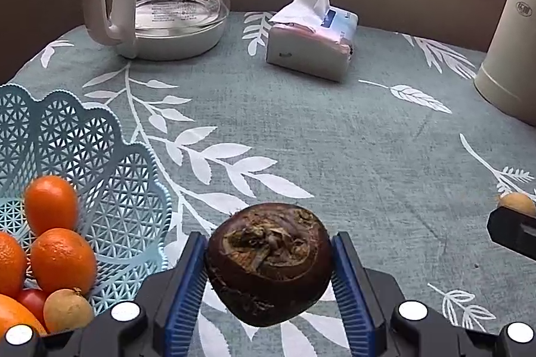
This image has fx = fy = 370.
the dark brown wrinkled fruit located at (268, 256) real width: 40 mm.
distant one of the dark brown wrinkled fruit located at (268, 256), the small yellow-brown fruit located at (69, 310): The small yellow-brown fruit.
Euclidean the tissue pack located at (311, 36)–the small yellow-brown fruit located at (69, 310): 346 mm.
